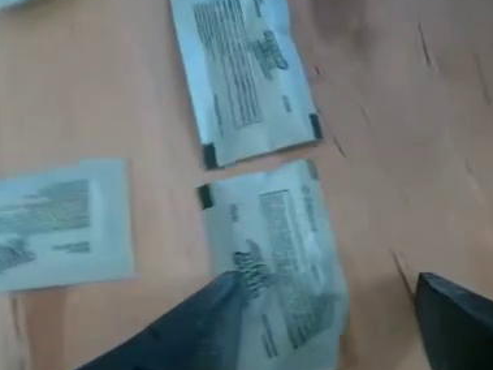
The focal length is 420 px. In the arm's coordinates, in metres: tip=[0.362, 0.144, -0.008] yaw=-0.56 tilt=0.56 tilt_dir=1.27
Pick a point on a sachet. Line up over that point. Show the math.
Sachet: at (249, 261)
Where the gripper would land: (333, 288)
Offset right in the image ≈ -0.023 m
Offset up in the image ≈ 0.007 m
Image right, in the arm's axes = (cos(yaw), sin(yaw)) = (cos(-0.56), sin(-0.56)) = (0.847, -0.531)
Image up, in the arm's axes = (-sin(yaw), cos(yaw)) = (0.531, 0.847)
Move = offset right · image right + offset up · image up = -0.023 · (0.847, -0.531) + 0.007 · (0.531, 0.847) = (-0.016, 0.018) m
Target = tip + move = (0.362, 0.144) + (-0.016, 0.018) = (0.346, 0.162) m
Length of the move = √((-0.016)² + 0.018²) = 0.024 m
Lined up before the move (within 0.02 m)? 0.024 ≥ 0.02, so no
